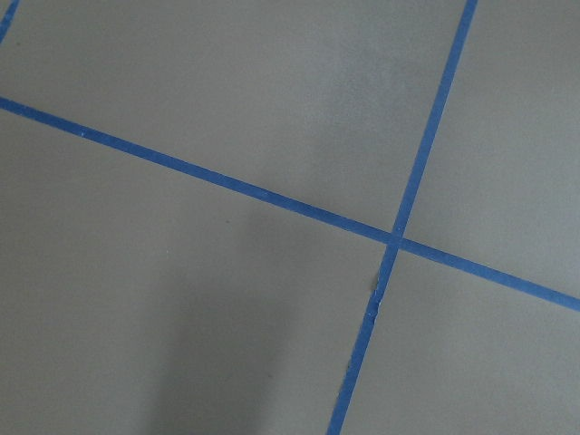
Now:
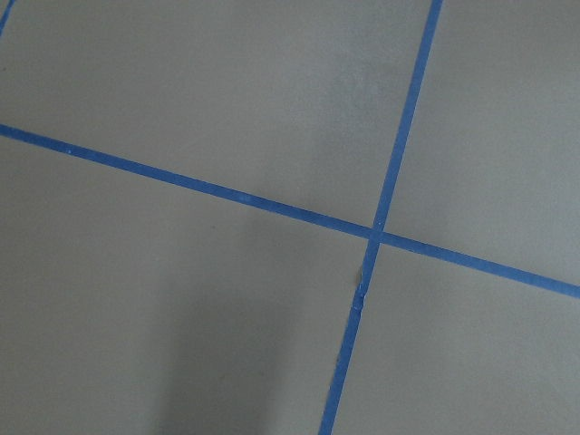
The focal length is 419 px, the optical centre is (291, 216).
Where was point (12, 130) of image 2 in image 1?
[24, 108]
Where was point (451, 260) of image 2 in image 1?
[471, 271]
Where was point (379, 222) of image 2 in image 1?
[399, 227]
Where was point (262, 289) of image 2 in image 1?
[274, 289]
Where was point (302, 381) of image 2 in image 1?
[310, 385]
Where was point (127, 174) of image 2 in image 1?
[141, 161]
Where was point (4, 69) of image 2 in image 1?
[19, 44]
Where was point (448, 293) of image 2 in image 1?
[465, 304]
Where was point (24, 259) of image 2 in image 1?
[30, 243]
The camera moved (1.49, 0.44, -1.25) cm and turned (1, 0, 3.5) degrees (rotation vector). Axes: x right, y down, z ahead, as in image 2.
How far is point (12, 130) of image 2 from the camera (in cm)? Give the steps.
Same point in image 1: (24, 108)
Lens distortion: small
With the camera's turn undone = (24, 108) rotated by (-1, 0, -3.5) degrees = (19, 132)
Parallax in x = 19 - 12 = 7 px, too small to triangulate
Depth ≈ 39.1 cm
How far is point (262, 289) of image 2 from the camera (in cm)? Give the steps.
Same point in image 1: (274, 289)
Lens distortion: small
With the camera's turn undone = (274, 289) rotated by (-1, 0, -3.5) degrees = (279, 297)
Parallax in x = 279 - 262 = 17 px
Pixels from centre = 279 - 291 = -12 px
Depth = (focal length × move right - pixels from centre × move ahead) / parallax = (419 × 1.49 - (-12) × (-1.25)) / 17 = (624.31 - 15) / 17 = 609.31 / 17 = 35.8 cm
